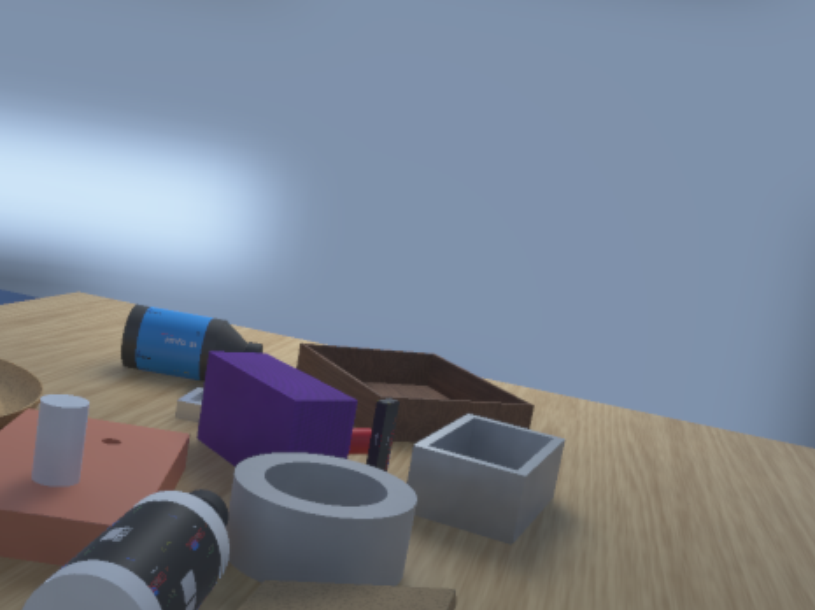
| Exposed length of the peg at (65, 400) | 48 millimeters |
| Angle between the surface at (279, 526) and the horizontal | 90° |
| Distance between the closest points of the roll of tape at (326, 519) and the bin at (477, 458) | 66 millimeters |
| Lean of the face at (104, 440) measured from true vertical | 87° |
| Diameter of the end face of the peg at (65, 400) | 28 millimeters |
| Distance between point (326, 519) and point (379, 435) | 197 millimeters |
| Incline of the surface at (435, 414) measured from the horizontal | 90° |
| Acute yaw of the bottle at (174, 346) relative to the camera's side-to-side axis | 2° |
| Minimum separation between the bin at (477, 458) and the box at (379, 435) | 28 millimeters |
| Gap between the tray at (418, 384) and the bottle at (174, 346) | 54 millimeters |
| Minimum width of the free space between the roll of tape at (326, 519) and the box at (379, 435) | 86 millimeters |
